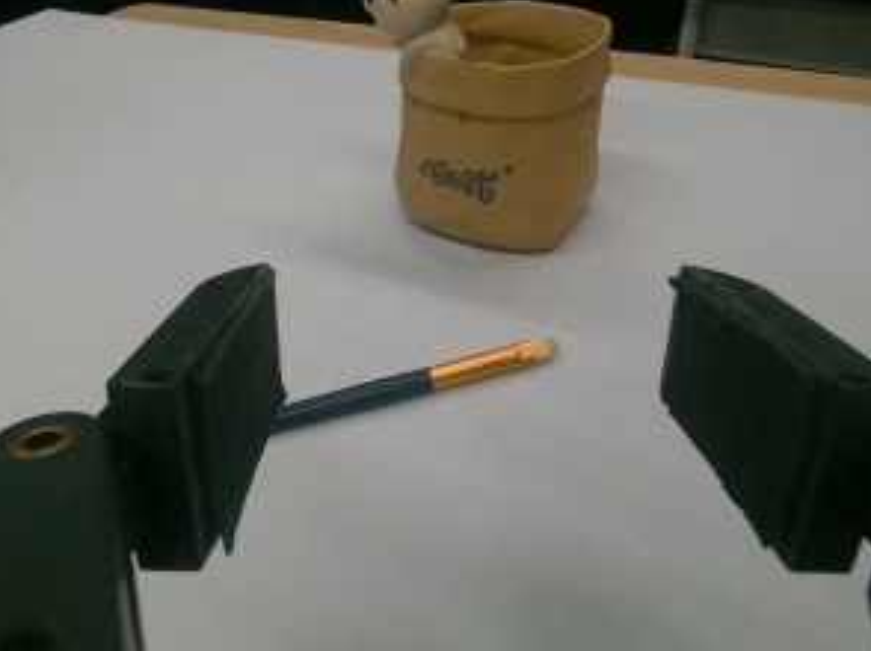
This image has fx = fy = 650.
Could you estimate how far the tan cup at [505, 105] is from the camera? The tan cup at [505, 105] sits about 21.8 centimeters away.
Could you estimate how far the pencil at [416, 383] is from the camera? The pencil at [416, 383] sits about 20.4 centimeters away.
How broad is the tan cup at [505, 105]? It's about 7.3 centimeters across.
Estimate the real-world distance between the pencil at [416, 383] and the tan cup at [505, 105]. Somewhere around 9.8 centimeters.
